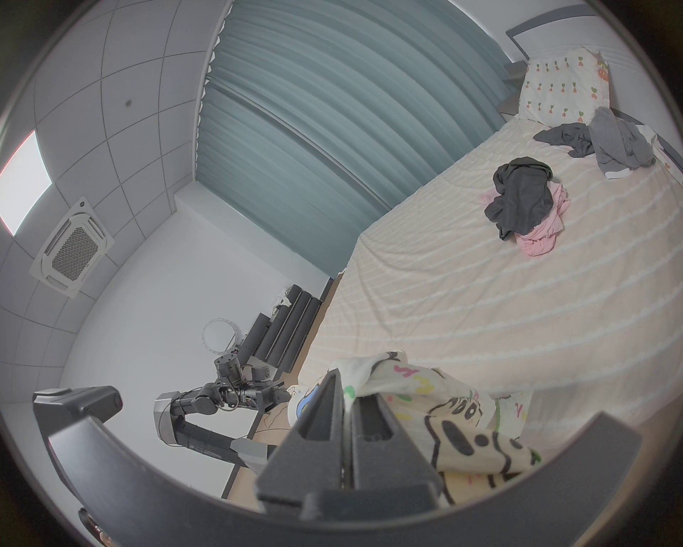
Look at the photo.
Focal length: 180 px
the spot at (281, 354) distance from lens ... 2.27 m
the spot at (281, 354) / the spot at (359, 312) distance ... 1.81 m
the spot at (279, 122)–the spot at (264, 226) distance ... 1.57 m
the spot at (264, 226) observed depth ... 2.68 m
the spot at (353, 111) range from camera ... 1.20 m
the spot at (359, 312) camera distance ... 0.96 m
distant one of the spot at (345, 241), the spot at (279, 122) ... the spot at (345, 241)
depth of the spot at (434, 120) ... 1.05 m
